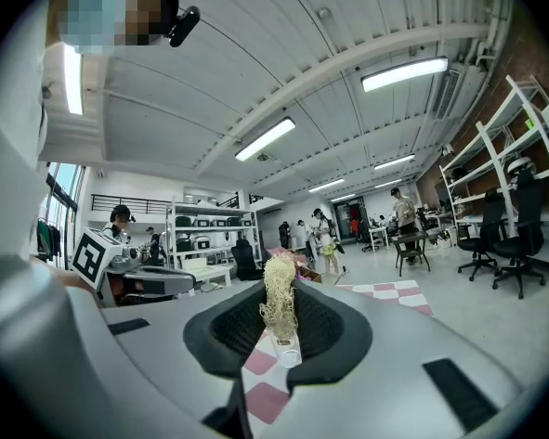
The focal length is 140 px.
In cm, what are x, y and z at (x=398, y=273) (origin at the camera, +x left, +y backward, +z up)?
(-225.8, -199.0, -103.4)

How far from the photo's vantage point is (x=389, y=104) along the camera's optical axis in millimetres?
1537

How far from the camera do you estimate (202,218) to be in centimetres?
269.6

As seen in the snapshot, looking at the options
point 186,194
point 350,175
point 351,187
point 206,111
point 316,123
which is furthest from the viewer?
point 186,194

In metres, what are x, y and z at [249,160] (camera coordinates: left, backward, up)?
(0.601, -3.120, 1.394)

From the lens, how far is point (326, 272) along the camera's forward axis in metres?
3.217

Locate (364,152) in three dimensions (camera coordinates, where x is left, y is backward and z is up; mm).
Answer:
(-2469, -3185, 1824)

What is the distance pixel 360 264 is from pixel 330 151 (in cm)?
291.8

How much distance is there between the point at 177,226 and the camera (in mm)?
2272

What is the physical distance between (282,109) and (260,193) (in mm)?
3260

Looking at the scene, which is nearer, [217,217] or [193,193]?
[217,217]

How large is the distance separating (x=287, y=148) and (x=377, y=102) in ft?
6.471

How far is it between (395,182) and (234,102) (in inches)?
245.96

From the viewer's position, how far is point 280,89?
1.411 meters

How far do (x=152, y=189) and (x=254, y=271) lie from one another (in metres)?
7.580

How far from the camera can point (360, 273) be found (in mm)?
2606

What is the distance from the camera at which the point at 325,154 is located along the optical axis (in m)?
3.064

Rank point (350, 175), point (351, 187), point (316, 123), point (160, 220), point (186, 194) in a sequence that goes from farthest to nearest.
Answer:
point (186, 194), point (160, 220), point (351, 187), point (350, 175), point (316, 123)

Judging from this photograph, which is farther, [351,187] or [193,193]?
[193,193]

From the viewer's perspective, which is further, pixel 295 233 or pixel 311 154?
pixel 295 233

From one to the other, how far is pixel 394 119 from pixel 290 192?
3.991 m

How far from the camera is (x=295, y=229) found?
5137 mm

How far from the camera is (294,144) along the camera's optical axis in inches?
107.50
